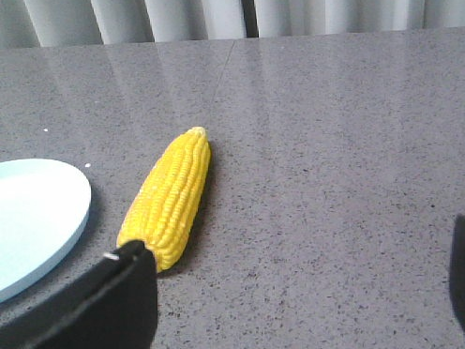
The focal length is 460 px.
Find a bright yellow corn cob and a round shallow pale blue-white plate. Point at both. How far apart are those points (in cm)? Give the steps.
Bright yellow corn cob: at (161, 214), depth ≈ 35.6 cm
Round shallow pale blue-white plate: at (44, 193), depth ≈ 44.6 cm
Offset in the image plane ≈ 13.8 cm
Depth offset = 44.6 - 35.6 = 9.0 cm
Total distance = sqrt(offset in the image plane^2 + depth offset^2) = sqrt(13.8^2 + 9.0^2) = 16.5 cm
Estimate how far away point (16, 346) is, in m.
0.071
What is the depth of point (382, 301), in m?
0.330
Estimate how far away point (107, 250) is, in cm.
38.8
